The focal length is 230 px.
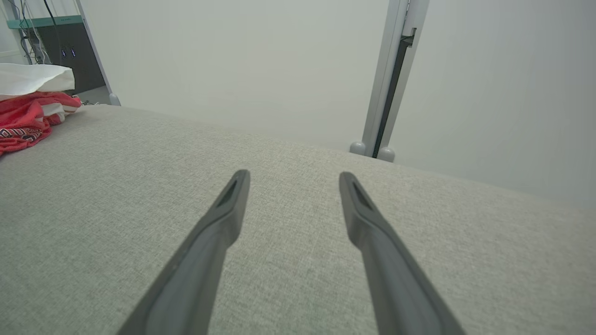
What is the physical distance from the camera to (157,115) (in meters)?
0.420

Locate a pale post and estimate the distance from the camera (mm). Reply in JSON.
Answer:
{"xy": [391, 79], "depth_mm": 494}

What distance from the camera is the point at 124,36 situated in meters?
0.715

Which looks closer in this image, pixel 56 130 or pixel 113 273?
pixel 113 273

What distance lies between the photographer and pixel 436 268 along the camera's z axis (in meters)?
0.157

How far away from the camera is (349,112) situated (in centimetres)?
55.3

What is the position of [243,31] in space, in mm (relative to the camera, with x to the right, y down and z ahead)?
(-131, -328, 556)

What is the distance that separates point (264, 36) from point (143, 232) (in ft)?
1.697

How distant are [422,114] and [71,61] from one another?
2.203 metres

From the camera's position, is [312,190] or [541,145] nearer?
[312,190]

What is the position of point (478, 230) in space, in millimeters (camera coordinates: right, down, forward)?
(155, 56, 191)

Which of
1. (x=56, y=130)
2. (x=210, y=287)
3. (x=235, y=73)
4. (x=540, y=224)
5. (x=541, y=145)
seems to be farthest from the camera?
(x=235, y=73)

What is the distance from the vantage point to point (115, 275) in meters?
0.144

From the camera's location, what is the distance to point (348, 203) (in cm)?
8.9

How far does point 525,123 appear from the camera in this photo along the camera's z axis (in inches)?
16.57

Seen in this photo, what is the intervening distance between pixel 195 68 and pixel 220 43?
123 millimetres

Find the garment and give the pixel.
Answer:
(23,121)

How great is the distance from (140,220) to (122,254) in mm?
32

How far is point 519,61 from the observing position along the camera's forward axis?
0.381 metres
